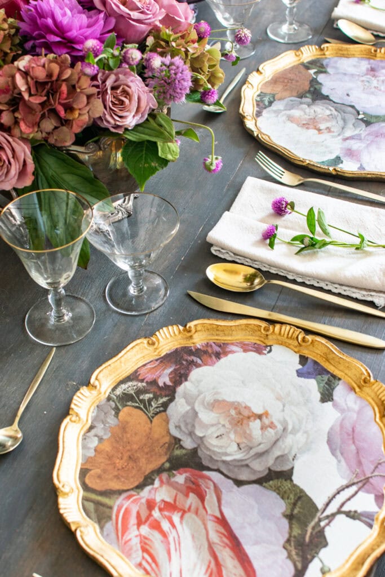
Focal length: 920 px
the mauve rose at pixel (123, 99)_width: 6cm
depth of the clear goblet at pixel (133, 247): 98cm
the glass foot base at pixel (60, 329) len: 7cm
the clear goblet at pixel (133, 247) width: 8cm
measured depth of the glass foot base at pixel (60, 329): 96cm
